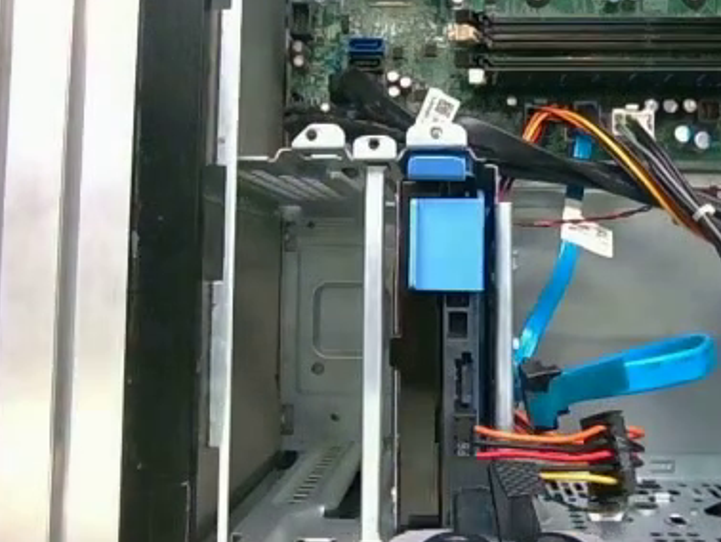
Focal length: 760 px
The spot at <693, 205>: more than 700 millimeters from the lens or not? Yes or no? no
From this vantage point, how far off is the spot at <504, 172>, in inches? Close to 11.6 inches.
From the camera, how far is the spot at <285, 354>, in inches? 14.9 inches from the camera.
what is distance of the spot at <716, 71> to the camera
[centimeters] Its depth is about 30.6 centimeters.
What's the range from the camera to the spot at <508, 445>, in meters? Maybe 0.214 meters.
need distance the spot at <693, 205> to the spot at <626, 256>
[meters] About 0.079 meters.
